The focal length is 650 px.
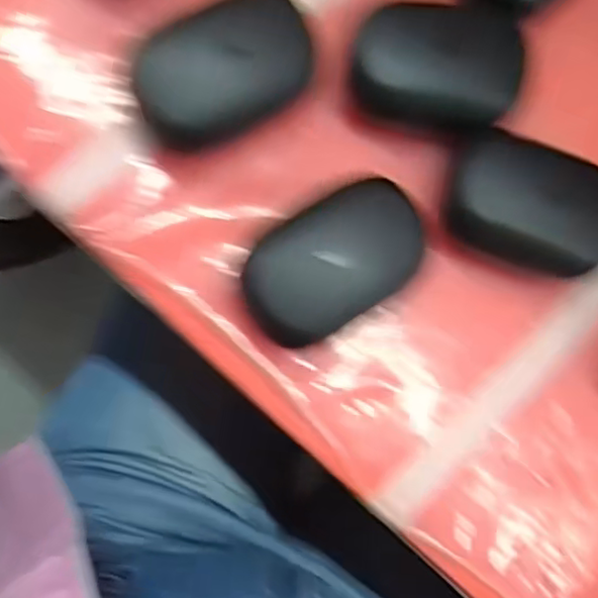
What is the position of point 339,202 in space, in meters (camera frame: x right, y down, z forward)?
(0.018, -0.042, 0.284)

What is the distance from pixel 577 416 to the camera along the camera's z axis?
1.037 ft

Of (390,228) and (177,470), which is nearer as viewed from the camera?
(390,228)

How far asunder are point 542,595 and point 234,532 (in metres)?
0.192

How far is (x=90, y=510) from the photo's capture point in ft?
1.332

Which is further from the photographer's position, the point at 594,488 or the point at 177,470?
the point at 177,470

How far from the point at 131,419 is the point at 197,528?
86 mm

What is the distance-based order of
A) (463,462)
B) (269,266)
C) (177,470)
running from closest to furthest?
(269,266)
(463,462)
(177,470)

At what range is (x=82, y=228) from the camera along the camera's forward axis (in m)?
0.291

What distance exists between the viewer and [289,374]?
11.67 inches

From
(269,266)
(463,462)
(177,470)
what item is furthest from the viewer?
(177,470)

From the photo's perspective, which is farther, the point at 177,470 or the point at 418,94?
the point at 177,470

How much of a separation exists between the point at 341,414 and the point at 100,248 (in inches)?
5.22

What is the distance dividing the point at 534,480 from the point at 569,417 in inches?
1.35

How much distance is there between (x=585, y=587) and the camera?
0.305m

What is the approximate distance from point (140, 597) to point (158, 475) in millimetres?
95

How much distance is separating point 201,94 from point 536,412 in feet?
0.701

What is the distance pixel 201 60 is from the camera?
0.273 m

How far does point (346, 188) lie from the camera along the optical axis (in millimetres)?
286

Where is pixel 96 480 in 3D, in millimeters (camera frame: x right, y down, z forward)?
(-130, 117, 414)

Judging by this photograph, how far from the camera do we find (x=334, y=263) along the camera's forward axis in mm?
279

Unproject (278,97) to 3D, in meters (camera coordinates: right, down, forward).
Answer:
(-0.009, -0.090, 0.292)

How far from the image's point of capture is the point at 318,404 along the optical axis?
297 mm
